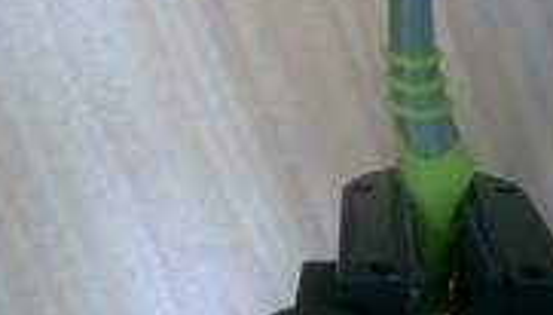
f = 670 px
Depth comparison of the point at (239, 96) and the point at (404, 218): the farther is the point at (239, 96).
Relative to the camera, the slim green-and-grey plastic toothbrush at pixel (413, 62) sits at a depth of 0.092 m.
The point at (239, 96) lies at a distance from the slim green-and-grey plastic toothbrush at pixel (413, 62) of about 0.075 m.
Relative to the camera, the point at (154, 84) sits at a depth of 0.164 m.
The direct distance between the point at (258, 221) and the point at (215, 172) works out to 0.015 m.
